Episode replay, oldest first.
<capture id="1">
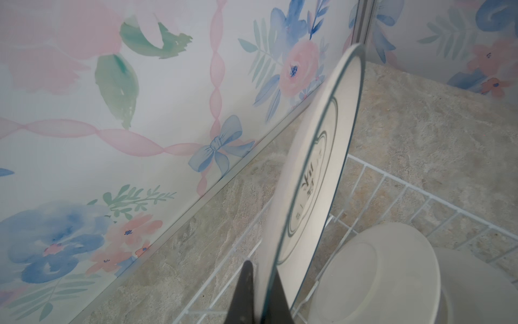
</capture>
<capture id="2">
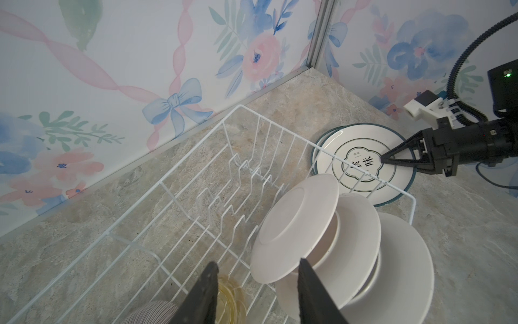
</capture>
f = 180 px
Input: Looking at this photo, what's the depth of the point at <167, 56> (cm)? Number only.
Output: 35
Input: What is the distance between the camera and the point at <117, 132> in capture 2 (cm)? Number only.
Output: 38
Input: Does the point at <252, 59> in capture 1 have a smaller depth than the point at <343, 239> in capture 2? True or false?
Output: False
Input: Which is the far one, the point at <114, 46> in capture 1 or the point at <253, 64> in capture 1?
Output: point at <253, 64> in capture 1
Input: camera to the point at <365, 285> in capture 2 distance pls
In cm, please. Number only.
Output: 20
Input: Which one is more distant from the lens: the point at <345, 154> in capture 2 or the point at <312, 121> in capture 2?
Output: point at <312, 121> in capture 2
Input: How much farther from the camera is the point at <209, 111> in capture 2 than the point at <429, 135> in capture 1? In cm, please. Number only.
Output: 14
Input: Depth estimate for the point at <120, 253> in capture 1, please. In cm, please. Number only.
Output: 37
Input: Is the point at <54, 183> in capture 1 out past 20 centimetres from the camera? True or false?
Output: True
